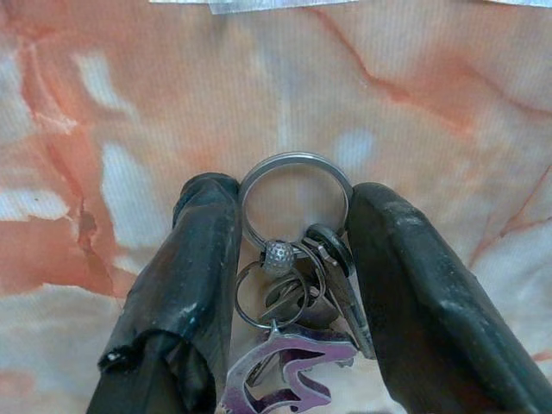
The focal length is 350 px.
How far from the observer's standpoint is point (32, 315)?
0.393 ft

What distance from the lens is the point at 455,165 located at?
10.7 cm

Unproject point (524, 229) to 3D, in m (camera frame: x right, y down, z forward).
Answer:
(0.090, 0.010, 0.125)

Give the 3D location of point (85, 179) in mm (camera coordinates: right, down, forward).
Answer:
(-53, -6, 97)

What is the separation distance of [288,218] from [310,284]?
0.072ft

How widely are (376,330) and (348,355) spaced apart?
0.04m

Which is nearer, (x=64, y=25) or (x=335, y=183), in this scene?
(x=64, y=25)

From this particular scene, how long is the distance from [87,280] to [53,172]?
0.129 ft

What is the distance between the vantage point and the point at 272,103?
92 millimetres

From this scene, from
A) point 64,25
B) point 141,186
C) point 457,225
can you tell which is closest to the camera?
point 64,25

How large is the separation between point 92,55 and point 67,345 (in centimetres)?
10.5

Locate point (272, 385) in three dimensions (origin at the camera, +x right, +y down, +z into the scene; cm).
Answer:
(-0.1, 7.0, 13.2)

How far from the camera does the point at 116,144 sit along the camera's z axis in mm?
93

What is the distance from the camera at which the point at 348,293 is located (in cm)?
10.5

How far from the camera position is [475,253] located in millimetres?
128

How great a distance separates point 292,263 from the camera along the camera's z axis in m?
0.11

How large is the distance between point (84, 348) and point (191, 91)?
0.11 meters

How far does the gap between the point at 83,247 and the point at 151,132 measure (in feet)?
0.15

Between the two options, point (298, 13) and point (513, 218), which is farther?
point (513, 218)

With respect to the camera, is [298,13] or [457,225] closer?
[298,13]

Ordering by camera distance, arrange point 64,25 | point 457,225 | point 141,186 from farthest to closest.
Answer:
point 457,225 → point 141,186 → point 64,25

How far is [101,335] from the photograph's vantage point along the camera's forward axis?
12.8 cm

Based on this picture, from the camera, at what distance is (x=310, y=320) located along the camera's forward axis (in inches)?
4.62
